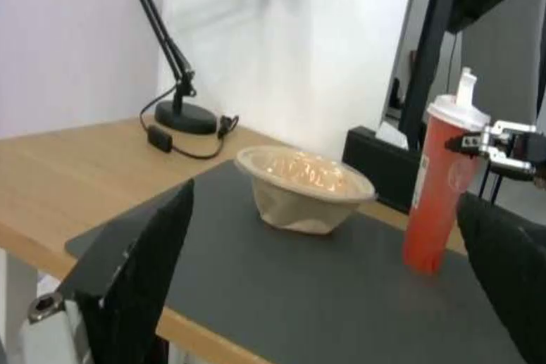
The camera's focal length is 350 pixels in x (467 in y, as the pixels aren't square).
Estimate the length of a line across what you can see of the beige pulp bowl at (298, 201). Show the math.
Actual span ≈ 12.2 cm
Opposite edges: (291, 229), (311, 153)
Span in pixels = √((311 − 291)² + (229 − 153)²) = 79 px
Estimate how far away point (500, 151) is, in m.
0.420
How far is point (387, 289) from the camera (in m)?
0.461
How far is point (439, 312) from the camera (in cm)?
44.7
